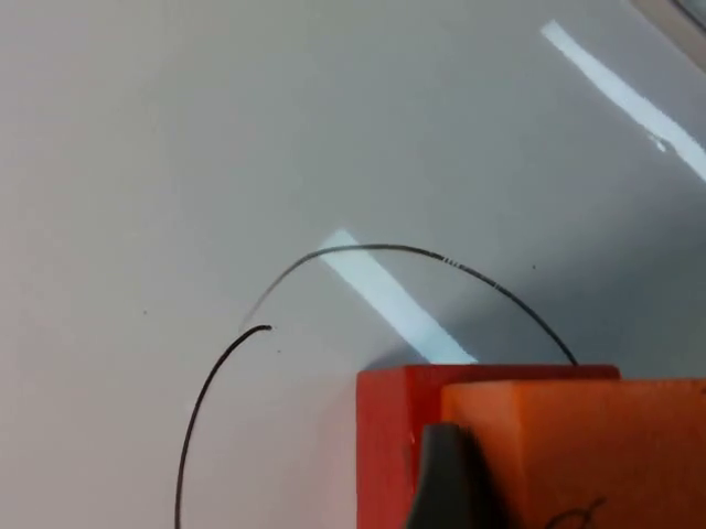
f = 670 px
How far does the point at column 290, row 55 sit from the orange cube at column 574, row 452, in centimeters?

Looks like 16.0 centimeters.

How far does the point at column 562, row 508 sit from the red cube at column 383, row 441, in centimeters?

Looks like 7.0 centimeters.

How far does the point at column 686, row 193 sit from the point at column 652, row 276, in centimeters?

Looks like 3.3 centimeters.

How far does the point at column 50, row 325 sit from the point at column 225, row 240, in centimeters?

Looks like 5.3 centimeters.

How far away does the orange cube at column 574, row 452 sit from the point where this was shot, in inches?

Around 3.9 inches.

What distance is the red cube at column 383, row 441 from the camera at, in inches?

Maybe 6.4 inches.

